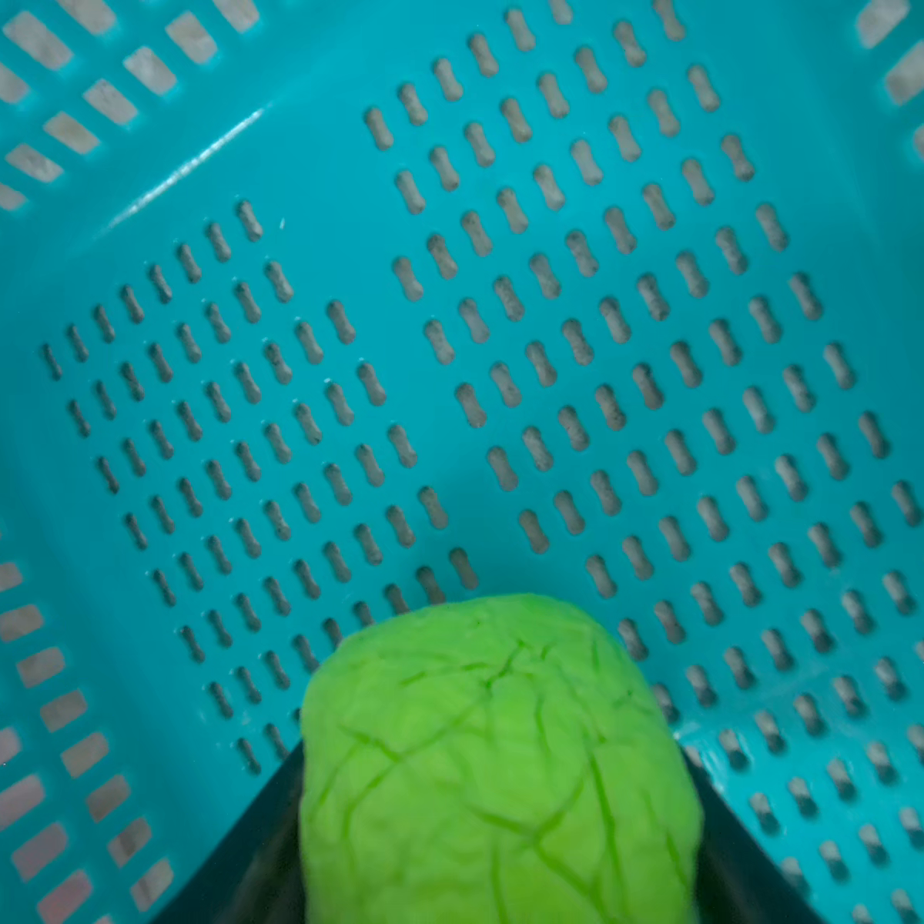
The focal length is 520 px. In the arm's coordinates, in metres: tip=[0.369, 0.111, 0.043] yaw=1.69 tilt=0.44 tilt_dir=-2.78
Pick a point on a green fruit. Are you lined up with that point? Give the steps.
Green fruit: pixel (499, 797)
Going straight down, the gripper lands at: (521, 686)
Offset right in the image ≈ 0.003 m
Offset up in the image ≈ 0.015 m (measured parallel to the ground, though from here the point appears below the landing spot)
Image right, in the arm's axes = (cos(yaw), sin(yaw)) = (cos(1.69), sin(1.69)) = (-0.119, 0.993)
Image up, in the arm's axes = (-sin(yaw), cos(yaw)) = (-0.993, -0.119)
Move = offset right × image right + offset up × image up = 0.003 × (-0.119, 0.993) + 0.015 × (-0.993, -0.119) = (-0.015, 0.001) m
Goal = tip + move = (0.369, 0.111) + (-0.015, 0.001) = (0.354, 0.112) m
Length of the move = √((-0.015)² + 0.001²) = 0.015 m
Lined up (within 0.02 m)? 0.015 < 0.02, so yes
